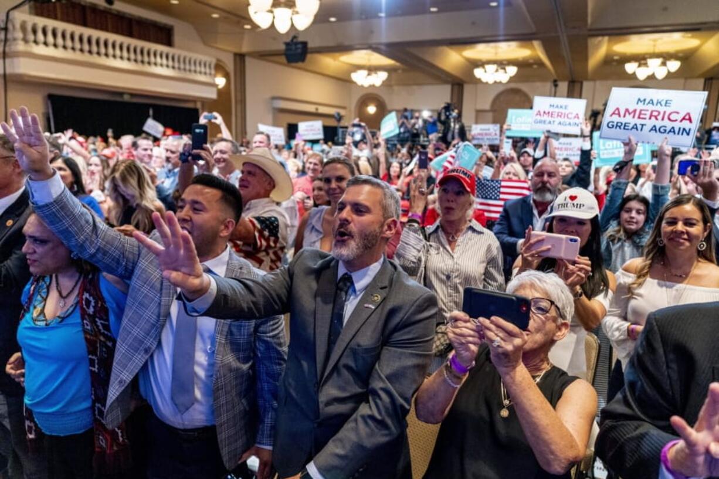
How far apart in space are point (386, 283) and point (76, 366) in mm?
1147

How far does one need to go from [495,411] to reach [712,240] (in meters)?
1.56

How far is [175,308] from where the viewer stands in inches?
66.1

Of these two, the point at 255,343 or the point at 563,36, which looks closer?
the point at 255,343

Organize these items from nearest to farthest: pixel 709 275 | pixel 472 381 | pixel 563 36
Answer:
pixel 472 381 < pixel 709 275 < pixel 563 36

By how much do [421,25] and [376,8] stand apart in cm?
122

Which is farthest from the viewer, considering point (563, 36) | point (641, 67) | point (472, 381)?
point (641, 67)

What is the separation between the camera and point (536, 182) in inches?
131

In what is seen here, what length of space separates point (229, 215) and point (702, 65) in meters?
16.8

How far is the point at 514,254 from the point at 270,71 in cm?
1474

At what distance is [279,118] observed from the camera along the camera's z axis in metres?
17.0

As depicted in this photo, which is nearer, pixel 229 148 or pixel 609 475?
pixel 609 475

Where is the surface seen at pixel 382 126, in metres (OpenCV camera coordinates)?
(0.34, -1.65, 7.32)

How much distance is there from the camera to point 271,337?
5.71 ft

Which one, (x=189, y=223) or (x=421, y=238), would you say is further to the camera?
(x=421, y=238)

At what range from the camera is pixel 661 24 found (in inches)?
380

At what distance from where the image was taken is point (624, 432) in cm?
100

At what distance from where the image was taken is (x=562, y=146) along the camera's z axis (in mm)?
6652

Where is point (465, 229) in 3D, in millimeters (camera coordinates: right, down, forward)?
(529, -50, 2484)

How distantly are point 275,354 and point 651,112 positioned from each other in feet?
11.5

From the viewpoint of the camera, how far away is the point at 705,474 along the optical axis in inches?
32.8

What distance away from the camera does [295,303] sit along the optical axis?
1.51 metres

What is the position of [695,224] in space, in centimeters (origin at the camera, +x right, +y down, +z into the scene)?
(148, -6, 220)
